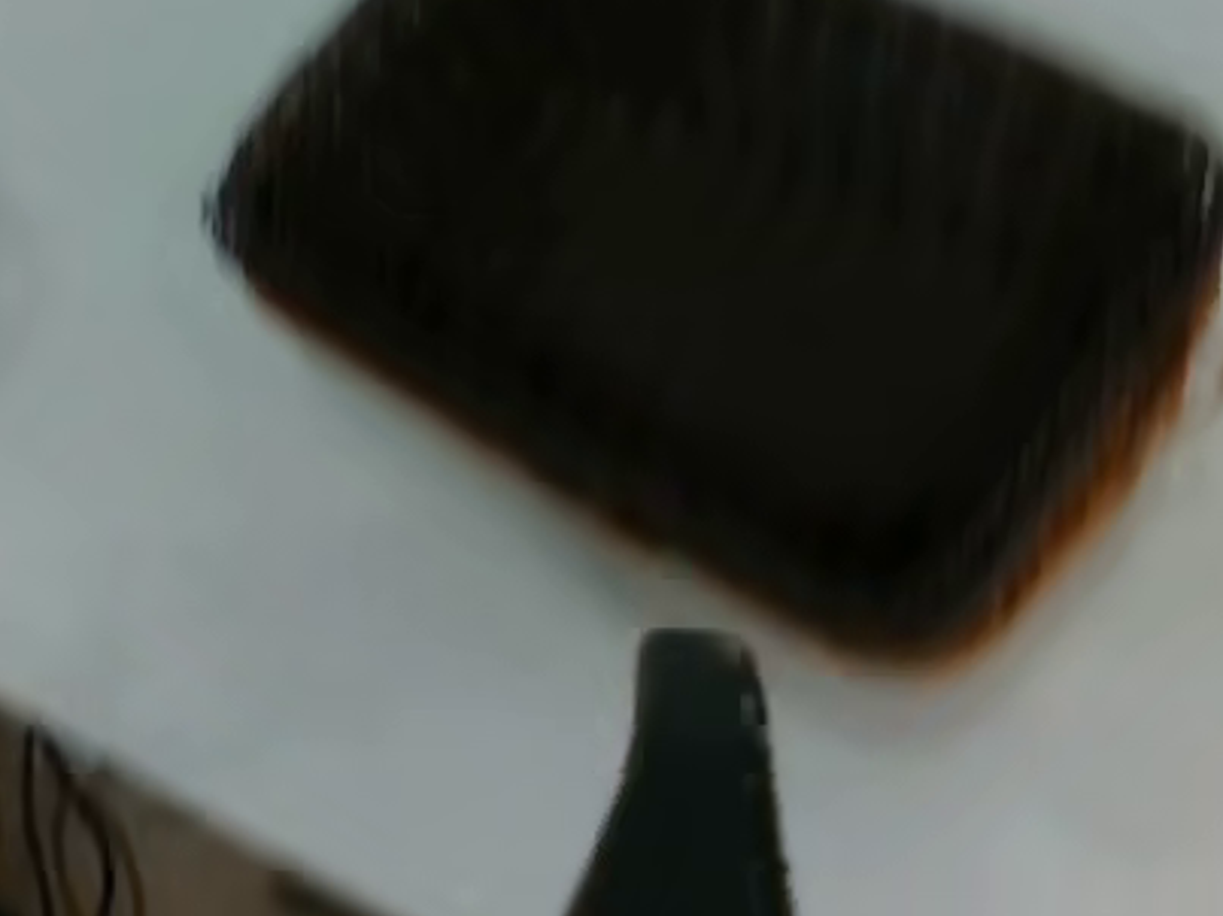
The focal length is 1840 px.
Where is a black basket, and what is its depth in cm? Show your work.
Pixel: (817, 283)
Edge pixels: (340, 23), (1139, 453)
Span in pixels = sqrt((1139 - 340)^2 + (453 - 23)^2) = 907 px
True span: about 31.2 cm
Distance = focal length * true span / span in pixels = 1840 * 31.2 / 907 = 63.3 cm
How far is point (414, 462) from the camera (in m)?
0.693
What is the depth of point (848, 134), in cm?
66.8
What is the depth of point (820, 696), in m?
0.620
